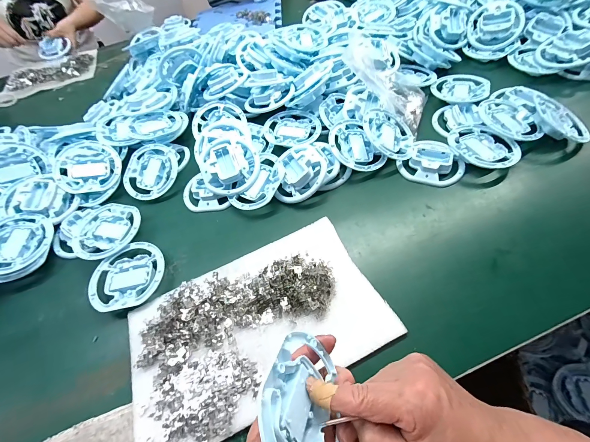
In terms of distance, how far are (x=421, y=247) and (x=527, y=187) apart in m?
0.215

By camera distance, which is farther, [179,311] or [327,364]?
[179,311]

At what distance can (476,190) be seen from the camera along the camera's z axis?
443 mm

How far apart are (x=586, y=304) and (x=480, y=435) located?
0.287 m

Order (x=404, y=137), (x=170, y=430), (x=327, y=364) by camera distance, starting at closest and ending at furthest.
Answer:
(x=327, y=364) → (x=170, y=430) → (x=404, y=137)

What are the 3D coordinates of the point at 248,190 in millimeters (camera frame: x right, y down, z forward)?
(-78, -52, 465)

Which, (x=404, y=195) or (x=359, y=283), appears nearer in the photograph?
(x=359, y=283)

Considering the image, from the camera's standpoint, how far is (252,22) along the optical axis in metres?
0.878

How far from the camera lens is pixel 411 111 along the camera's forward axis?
20.69 inches

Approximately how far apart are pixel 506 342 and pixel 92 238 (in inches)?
23.41

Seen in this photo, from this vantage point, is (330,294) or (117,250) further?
(117,250)

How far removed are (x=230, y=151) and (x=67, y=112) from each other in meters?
0.763

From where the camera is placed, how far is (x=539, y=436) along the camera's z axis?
0.205 metres

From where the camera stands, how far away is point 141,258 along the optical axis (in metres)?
0.423

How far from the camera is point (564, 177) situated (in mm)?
448

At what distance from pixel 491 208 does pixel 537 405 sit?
45.5 centimetres

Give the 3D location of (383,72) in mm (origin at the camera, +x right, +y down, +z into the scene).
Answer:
(178, -300, 558)

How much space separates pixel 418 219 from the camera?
0.418 m

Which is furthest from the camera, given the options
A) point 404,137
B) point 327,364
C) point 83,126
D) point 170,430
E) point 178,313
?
point 83,126

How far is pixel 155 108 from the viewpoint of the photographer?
23.25 inches

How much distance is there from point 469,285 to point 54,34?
4.780 feet

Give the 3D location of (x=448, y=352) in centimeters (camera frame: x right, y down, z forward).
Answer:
(17.4, 14.9, 31.6)

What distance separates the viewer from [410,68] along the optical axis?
623 mm
